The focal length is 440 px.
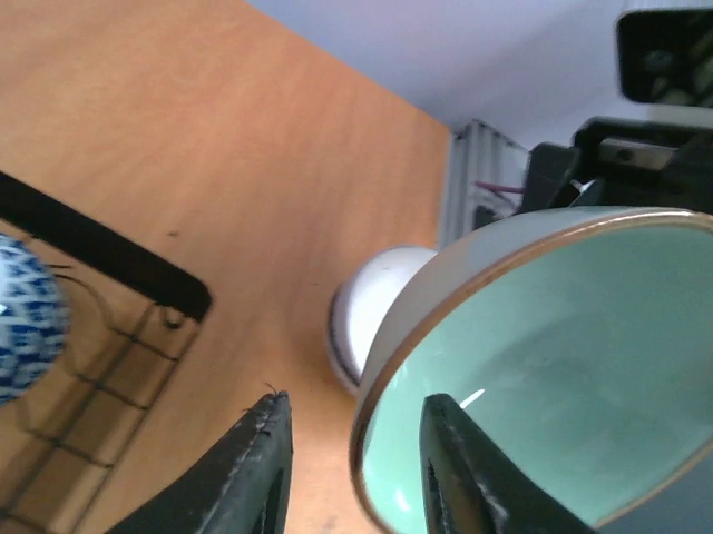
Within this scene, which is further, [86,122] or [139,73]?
[139,73]

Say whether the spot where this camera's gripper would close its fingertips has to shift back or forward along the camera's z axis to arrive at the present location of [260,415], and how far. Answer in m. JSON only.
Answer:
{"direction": "back", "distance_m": 0.017}

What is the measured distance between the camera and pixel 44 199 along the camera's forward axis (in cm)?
25.7

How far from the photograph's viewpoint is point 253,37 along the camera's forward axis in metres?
0.557

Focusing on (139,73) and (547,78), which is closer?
(139,73)

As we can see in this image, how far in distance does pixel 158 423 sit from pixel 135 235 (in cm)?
14.8

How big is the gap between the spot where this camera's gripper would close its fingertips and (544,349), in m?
0.079

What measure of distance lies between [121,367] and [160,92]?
284 millimetres

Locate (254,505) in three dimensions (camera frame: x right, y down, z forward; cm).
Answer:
(-1.5, 3.8, 6.7)

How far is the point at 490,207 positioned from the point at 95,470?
20.86 inches

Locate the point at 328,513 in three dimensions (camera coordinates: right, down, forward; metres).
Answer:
(-0.017, 0.175, 0.303)

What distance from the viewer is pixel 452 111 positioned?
71.3cm

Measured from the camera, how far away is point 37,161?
1.109ft

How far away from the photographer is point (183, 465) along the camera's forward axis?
0.913ft

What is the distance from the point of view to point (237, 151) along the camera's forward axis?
0.442 meters

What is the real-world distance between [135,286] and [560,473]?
0.272 meters

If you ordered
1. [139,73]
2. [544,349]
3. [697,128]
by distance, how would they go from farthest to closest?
[139,73], [697,128], [544,349]

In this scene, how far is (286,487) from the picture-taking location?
91 millimetres

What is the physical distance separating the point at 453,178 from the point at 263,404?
0.562 m

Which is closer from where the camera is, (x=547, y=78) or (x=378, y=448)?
(x=378, y=448)

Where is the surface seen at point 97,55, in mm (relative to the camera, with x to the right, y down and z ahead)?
(-249, -204, 421)

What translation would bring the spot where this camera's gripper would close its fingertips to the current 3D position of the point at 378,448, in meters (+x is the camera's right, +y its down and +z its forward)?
(0.006, 0.017, 0.024)

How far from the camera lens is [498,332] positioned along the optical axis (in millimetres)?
136

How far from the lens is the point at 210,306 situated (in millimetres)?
271

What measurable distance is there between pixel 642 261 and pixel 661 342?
3.6 centimetres

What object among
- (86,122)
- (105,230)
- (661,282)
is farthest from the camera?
(86,122)

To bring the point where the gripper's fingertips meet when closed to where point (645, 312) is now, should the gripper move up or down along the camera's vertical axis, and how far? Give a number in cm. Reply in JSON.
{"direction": "up", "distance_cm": 1.9}
